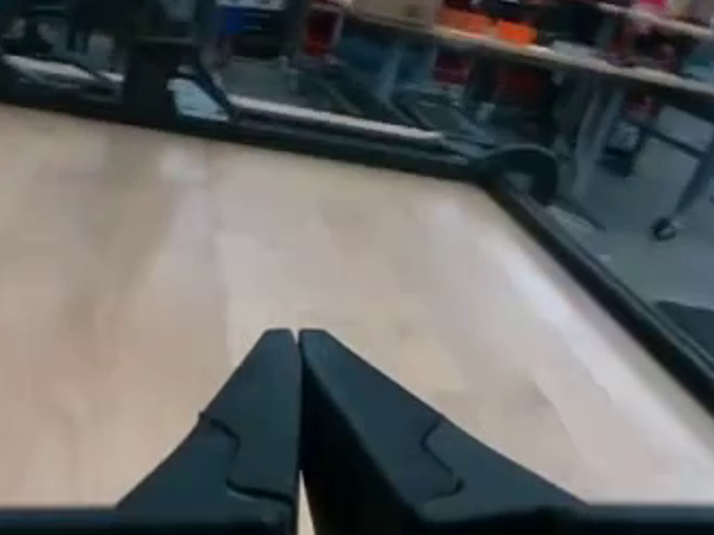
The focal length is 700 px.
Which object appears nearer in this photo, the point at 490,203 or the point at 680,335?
the point at 680,335

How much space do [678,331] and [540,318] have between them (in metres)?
0.091

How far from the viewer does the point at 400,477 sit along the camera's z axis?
0.066 meters

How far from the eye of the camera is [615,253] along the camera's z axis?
309.7cm

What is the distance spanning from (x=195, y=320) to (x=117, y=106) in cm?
34.1

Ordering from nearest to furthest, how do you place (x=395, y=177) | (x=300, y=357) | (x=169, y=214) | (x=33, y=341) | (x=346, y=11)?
(x=300, y=357)
(x=33, y=341)
(x=169, y=214)
(x=395, y=177)
(x=346, y=11)

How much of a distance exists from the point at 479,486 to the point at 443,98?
150.05 inches

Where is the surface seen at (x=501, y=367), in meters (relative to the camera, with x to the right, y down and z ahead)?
(0.086, 0.061, 0.456)

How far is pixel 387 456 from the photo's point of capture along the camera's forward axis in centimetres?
7.0

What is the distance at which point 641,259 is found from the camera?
313.0 cm

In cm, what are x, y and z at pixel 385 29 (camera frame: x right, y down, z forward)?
(10.4, -95.2, 282.8)

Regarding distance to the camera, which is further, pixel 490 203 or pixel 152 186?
pixel 490 203

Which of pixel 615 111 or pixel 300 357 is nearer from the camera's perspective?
pixel 300 357

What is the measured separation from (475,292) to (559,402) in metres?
0.121

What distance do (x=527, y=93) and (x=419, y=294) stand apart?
3678 mm

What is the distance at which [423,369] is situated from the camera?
1.399 feet

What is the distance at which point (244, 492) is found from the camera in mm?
61

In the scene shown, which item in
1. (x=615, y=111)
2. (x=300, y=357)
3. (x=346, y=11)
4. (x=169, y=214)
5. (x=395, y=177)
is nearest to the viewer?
(x=300, y=357)

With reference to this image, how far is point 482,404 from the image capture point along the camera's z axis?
41.3 centimetres

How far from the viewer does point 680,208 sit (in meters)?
3.596

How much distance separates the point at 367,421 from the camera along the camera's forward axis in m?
0.078

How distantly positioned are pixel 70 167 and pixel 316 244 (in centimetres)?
20.6

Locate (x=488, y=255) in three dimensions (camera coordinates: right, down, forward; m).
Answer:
(0.106, -0.010, 0.615)
